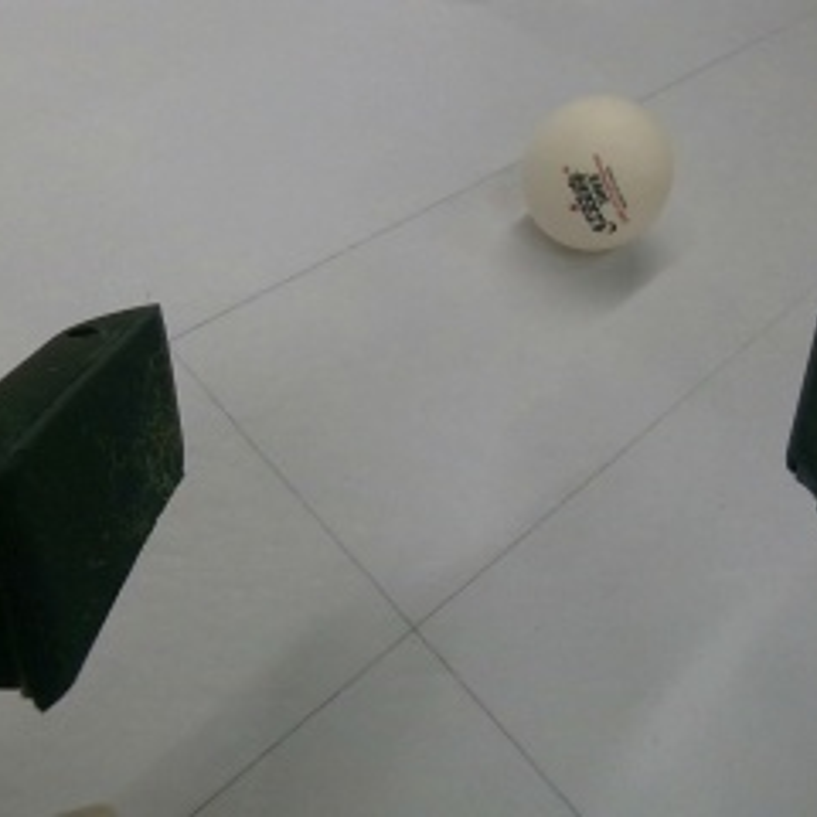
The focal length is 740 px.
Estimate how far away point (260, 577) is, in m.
0.14
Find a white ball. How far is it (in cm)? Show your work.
Pixel: (597, 171)
Endpoints: (563, 243), (633, 103)
Apparent size = √((633 − 563)² + (243 − 103)²) = 157 px
Actual size ≈ 3.9 cm
Distance from the camera = focal length × actual size ÷ apparent size = 740 × 3.9 ÷ 157 = 18.4 cm
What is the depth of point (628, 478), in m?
0.17
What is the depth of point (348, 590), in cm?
14.3
